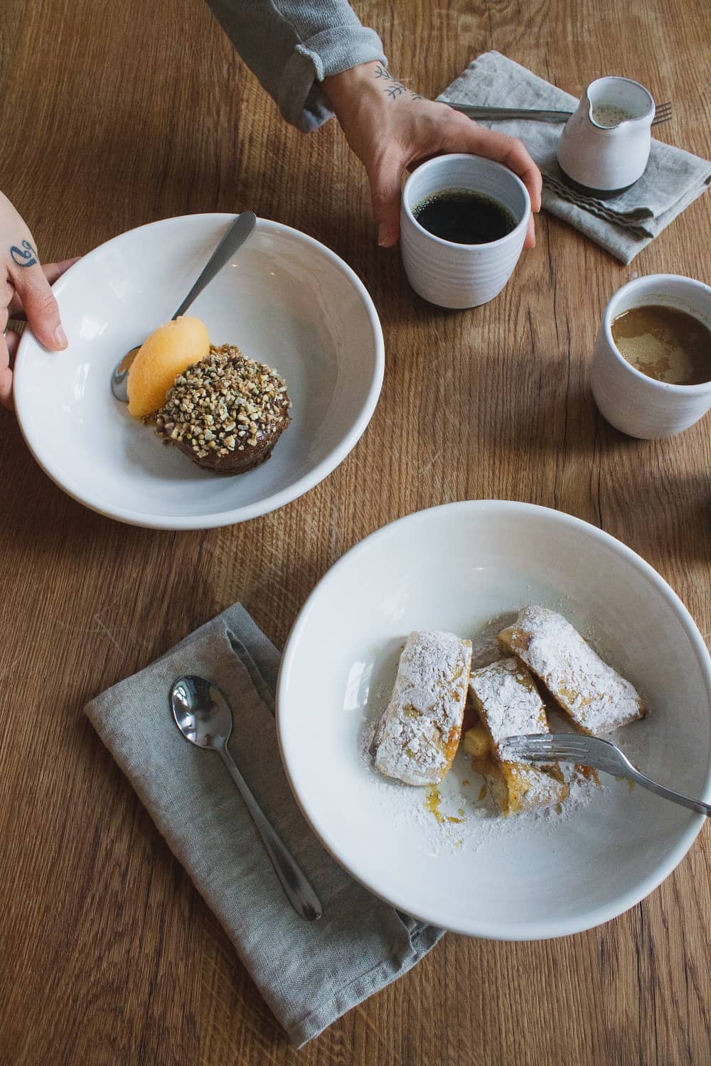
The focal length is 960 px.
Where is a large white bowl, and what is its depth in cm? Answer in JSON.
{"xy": [239, 310], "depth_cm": 60.9}
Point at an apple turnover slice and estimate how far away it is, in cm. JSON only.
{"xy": [424, 709], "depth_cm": 47.7}
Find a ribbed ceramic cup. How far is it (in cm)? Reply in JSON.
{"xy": [448, 257], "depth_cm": 56.0}
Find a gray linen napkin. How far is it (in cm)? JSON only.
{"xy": [234, 843], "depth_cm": 48.1}
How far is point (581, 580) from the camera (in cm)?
51.5
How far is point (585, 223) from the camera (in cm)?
63.1
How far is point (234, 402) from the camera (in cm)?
54.1
